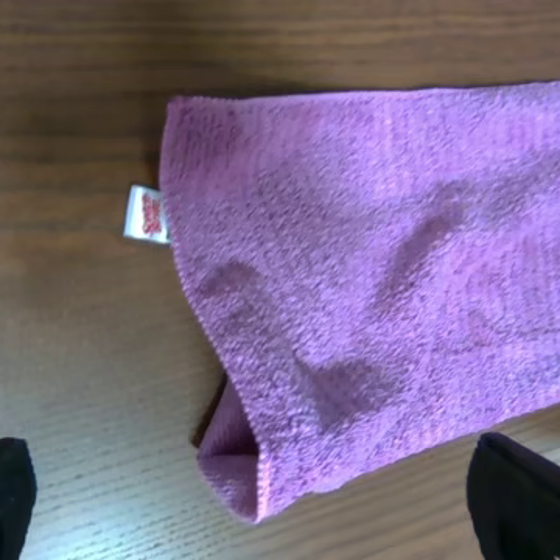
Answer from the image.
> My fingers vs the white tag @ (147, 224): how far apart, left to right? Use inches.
Approximately 1.5 in to the left.
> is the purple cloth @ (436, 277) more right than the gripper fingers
yes
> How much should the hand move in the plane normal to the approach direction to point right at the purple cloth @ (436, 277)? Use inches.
Go 3.5 in to the right and 1.1 in down.
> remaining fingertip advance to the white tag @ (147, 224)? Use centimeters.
Roughly 12.0 cm ahead of the tips.
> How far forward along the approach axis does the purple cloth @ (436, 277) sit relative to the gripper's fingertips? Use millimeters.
The purple cloth @ (436, 277): 139 mm.
